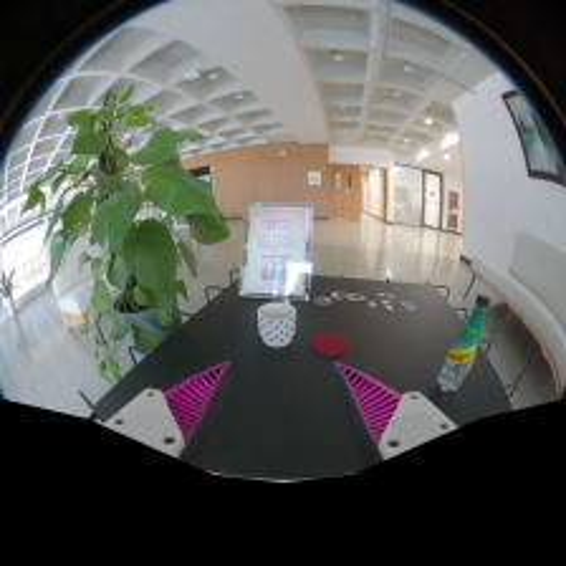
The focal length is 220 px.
**Question:** From the point at <152, 337>, how far is the point at <236, 107>? In centimeters, please. Round it. Use a full sentence.
**Answer:** As the crow flies, the point at <152, 337> to the point at <236, 107> is 510 centimeters.

**Question:** From the point at <337, 342>, how far is the large green leafy potted plant near <127, 203>? In centimeters, please. Round it. Use a full sentence.
**Answer:** As the crow flies, the point at <337, 342> to the large green leafy potted plant near <127, 203> is 63 centimeters.

**Question:** From the point at <463, 284>, how far is the dark round table near <279, 418>? In centimeters, please. Round it. Use a full sentence.
**Answer:** As the crow flies, the point at <463, 284> to the dark round table near <279, 418> is 285 centimeters.

**Question:** From the point at <170, 269>, how far is the point at <327, 377>? In centimeters, please. Round it. Use a full sentence.
**Answer:** As the crow flies, the point at <170, 269> to the point at <327, 377> is 53 centimeters.

